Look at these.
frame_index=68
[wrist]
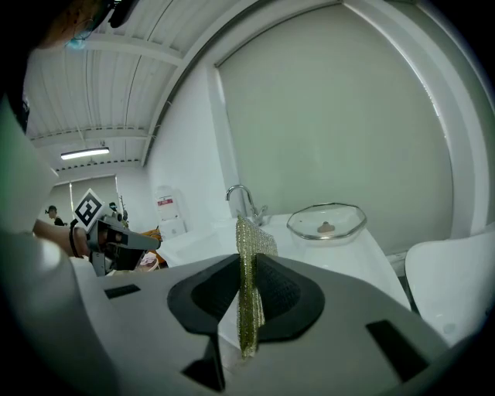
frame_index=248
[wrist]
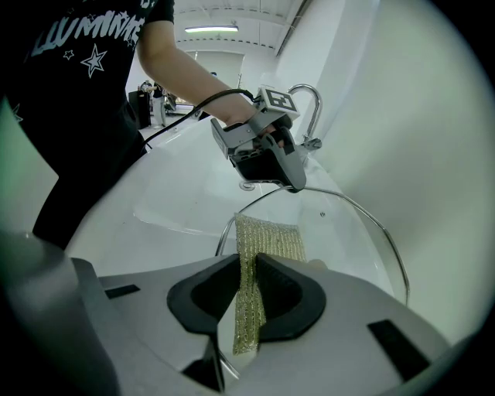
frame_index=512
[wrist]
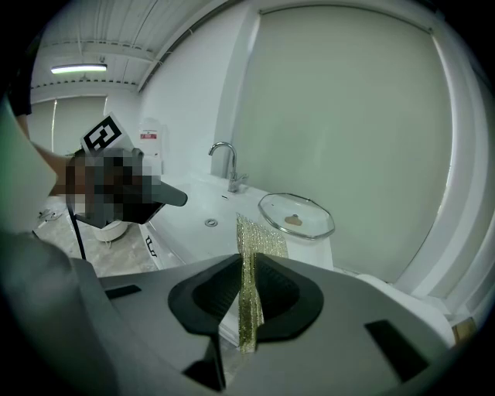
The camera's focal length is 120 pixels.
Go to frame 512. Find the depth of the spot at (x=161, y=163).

about 4.3 ft

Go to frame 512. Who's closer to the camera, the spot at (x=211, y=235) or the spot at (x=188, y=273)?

the spot at (x=188, y=273)

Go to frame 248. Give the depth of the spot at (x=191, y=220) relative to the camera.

about 1.0 ft

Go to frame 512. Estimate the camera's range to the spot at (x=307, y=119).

about 1.8 ft

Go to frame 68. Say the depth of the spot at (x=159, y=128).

about 6.3 ft

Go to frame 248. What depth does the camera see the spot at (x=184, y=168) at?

about 1.1 ft

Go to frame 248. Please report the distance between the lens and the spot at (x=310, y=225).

about 0.8 ft

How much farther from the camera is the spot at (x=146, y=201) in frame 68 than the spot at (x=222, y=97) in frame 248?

10.3 ft

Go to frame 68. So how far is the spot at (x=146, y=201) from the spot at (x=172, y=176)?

about 10.0 ft

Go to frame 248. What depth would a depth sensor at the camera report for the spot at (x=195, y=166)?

about 1.3 ft

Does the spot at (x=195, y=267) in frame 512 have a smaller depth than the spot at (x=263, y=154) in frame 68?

yes

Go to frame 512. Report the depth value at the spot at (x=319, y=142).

about 1.8 ft

